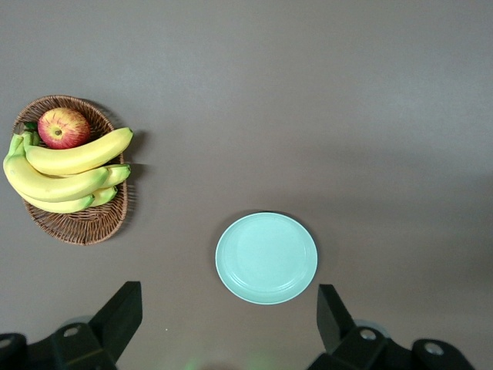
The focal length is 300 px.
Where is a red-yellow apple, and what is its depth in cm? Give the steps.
Location: (64, 129)
Opposite edges: (63, 108), (63, 148)
Apparent span = 148 - 108 = 40 px
Real span ≈ 6.7 cm
Distance = focal length * real span / apparent span = 300 * 6.7 / 40 = 50.2 cm
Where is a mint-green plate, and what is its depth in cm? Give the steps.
Location: (266, 252)
Opposite edges: (216, 258), (316, 258)
Apparent span = 316 - 216 = 100 px
Real span ≈ 19.9 cm
Distance = focal length * real span / apparent span = 300 * 19.9 / 100 = 59.7 cm
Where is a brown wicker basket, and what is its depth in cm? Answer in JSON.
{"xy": [89, 227], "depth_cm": 59.3}
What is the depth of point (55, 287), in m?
0.652
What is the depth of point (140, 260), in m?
0.625
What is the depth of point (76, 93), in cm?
54.1
